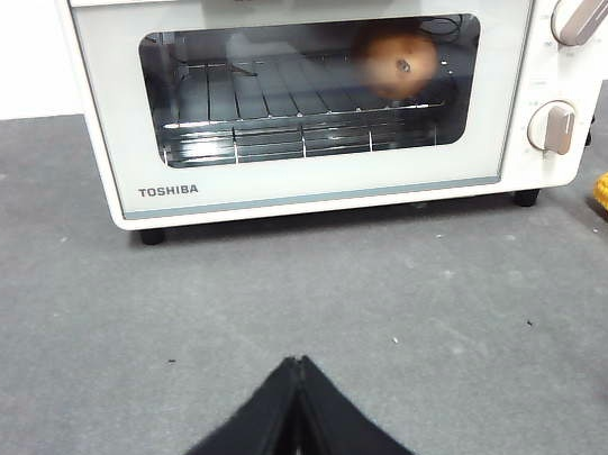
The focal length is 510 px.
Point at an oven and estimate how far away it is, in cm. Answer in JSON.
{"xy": [309, 194], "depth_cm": 38.7}
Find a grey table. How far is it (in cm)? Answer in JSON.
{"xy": [97, 325], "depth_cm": 32.6}
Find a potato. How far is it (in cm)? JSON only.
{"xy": [400, 64], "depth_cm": 34.6}
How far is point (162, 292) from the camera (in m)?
0.353
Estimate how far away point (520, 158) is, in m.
0.391
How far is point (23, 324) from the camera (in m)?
0.329
